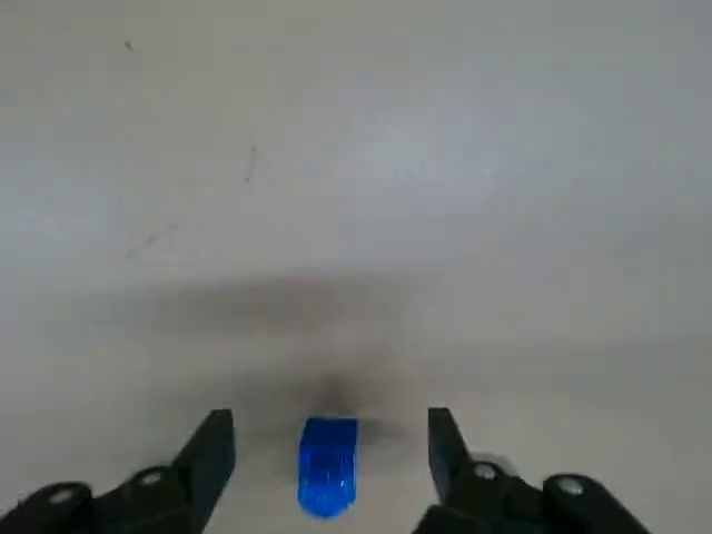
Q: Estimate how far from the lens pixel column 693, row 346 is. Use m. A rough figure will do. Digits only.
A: 0.25
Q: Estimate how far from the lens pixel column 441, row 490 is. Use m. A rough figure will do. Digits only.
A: 0.12
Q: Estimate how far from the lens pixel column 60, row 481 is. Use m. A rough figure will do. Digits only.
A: 0.26
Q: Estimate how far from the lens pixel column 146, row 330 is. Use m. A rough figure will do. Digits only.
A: 0.25
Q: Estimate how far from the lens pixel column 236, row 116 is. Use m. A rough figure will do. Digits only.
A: 0.24
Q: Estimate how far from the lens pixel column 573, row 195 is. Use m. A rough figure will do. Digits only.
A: 0.24
